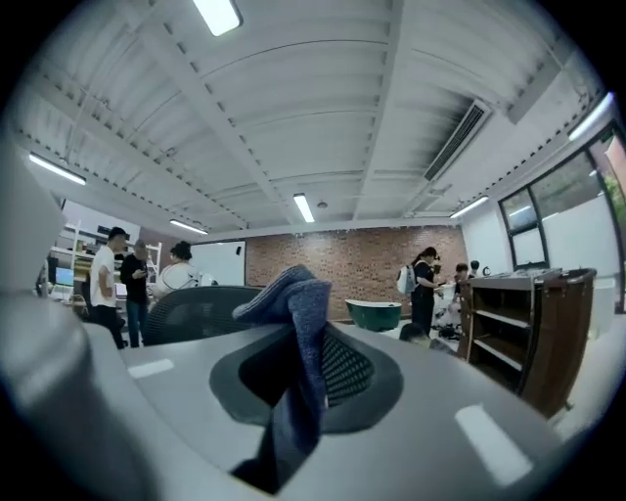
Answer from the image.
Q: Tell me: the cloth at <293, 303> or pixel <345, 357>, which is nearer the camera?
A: Pixel <345, 357>
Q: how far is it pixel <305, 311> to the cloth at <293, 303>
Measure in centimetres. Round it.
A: 1 cm
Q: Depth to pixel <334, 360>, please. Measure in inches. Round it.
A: 3 in
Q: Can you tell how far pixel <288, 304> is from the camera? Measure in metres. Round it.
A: 0.09 m
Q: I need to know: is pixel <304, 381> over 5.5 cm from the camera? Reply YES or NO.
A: YES
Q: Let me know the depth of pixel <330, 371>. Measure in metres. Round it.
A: 0.08 m
